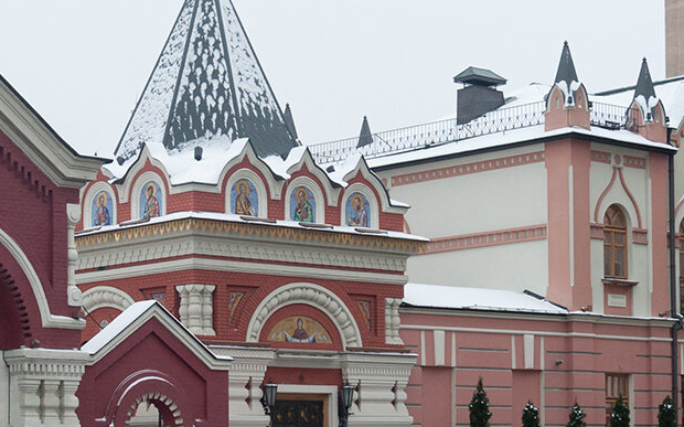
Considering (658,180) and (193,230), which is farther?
(658,180)

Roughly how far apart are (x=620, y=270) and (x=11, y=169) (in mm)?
19753

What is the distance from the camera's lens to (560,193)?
129 ft

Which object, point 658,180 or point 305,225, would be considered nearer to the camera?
point 305,225

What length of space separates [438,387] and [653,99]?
9507mm

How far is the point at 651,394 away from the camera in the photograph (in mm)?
41076

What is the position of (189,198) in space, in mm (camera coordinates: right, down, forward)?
(-2835, -287, 32191)

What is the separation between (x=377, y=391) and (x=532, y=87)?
519 inches

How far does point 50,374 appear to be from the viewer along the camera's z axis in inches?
960

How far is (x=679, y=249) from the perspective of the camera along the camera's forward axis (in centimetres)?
4185

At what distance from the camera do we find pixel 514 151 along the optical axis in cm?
4041

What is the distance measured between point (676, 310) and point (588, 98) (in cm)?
548

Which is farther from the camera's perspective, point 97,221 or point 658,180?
point 658,180

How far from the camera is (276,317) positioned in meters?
33.2

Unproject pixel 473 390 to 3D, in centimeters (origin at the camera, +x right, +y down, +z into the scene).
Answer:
(282, 378, 3735)

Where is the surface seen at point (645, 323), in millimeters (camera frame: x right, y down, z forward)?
(7086, 2576, 40923)

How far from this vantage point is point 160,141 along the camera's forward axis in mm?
34355

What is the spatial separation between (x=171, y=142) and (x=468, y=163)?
9696 millimetres

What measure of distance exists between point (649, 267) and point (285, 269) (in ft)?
37.5

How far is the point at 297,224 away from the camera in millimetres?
33306

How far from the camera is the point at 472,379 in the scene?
122 feet
